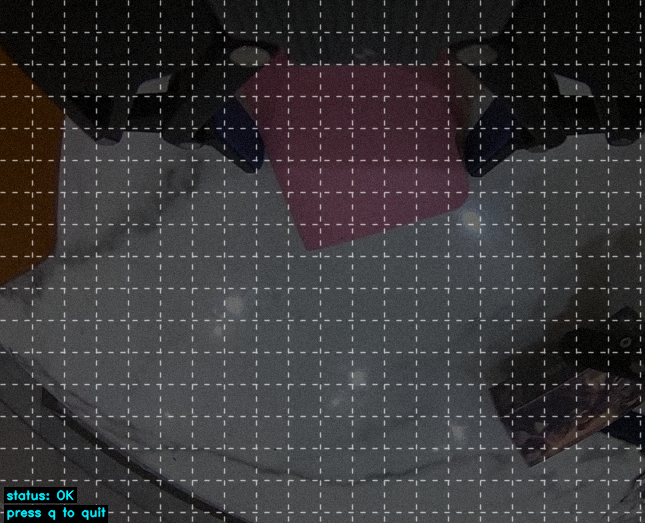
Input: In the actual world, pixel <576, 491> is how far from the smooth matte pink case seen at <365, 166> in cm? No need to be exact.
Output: About 31 centimetres
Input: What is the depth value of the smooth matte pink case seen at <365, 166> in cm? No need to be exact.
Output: About 13 centimetres
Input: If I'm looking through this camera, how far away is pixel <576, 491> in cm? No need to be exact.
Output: About 23 centimetres
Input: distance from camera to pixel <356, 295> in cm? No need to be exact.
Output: About 18 centimetres
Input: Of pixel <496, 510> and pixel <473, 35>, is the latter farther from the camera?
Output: No
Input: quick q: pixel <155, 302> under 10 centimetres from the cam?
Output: No
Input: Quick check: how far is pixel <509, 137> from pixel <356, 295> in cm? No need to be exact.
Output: About 11 centimetres
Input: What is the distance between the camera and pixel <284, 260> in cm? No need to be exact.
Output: About 18 centimetres
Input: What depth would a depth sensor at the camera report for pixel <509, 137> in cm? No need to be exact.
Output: About 9 centimetres
